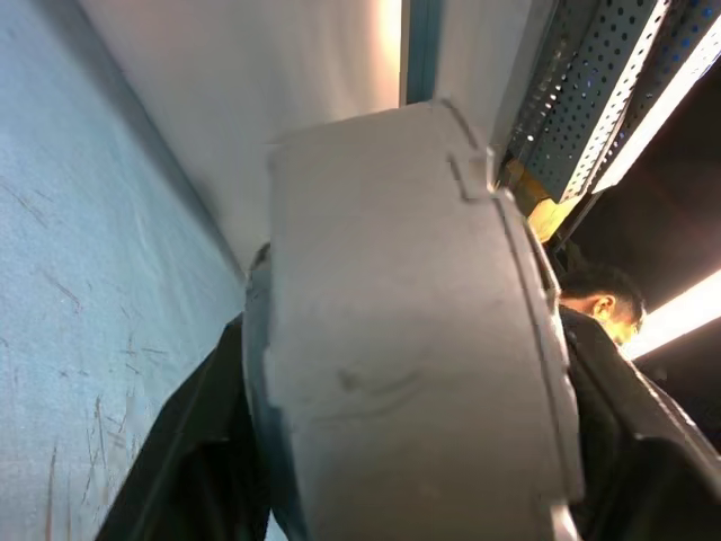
Estimate the camera's range to the point at 472,388. (in millimetres) 60 mm
Estimate the camera's range to the point at 45,311. (in millimetres) 207 mm
Estimate the camera's range to the point at 293,505. (in millimetres) 63 mm
Estimate the camera's range to the point at 386,149. (in millimetres) 75 mm
Estimate the camera's range to the point at 110,425. (in millimetres) 223 mm
Estimate the camera's range to the point at 343,202. (in millimetres) 70 mm
Check: the point at 101,269 nearer than 430 mm to camera? (Y/N) Y
